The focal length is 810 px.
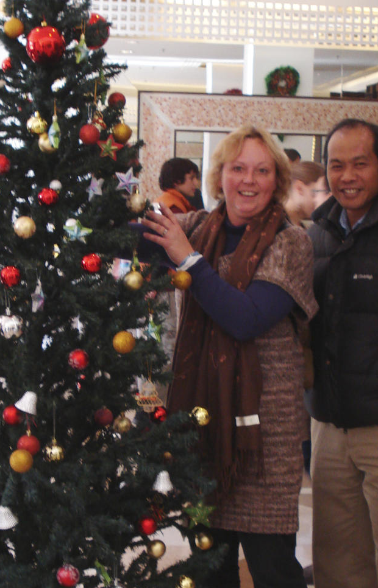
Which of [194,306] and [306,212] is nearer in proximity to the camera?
[194,306]

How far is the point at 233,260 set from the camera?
2050 mm

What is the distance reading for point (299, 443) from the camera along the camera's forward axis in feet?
6.83

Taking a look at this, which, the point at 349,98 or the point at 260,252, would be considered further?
the point at 349,98

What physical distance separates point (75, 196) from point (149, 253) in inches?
14.1

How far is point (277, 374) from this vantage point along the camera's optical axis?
2064 mm

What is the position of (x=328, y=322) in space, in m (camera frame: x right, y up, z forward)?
(0.38, -0.08, 2.18)

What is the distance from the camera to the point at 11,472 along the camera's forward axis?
1700mm

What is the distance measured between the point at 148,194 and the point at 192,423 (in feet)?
20.5

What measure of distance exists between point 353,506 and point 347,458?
0.15 m

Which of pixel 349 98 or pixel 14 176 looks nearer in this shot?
pixel 14 176

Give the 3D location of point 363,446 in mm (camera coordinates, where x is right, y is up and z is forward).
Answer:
(475, -414, 2159)

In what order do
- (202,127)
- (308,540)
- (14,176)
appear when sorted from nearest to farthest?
(14,176)
(308,540)
(202,127)

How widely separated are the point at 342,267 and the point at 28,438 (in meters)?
0.98

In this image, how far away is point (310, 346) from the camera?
90.0 inches

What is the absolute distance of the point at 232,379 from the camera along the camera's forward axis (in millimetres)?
2011

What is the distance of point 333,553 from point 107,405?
0.90 meters

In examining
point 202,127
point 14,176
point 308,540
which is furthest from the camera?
point 202,127

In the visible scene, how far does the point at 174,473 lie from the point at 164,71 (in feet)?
37.7

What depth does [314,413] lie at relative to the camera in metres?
2.31

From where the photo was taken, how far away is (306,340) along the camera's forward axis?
223 cm

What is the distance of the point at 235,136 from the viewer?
2.11 meters

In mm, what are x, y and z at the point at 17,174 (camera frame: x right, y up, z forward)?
(-381, 265, 1839)
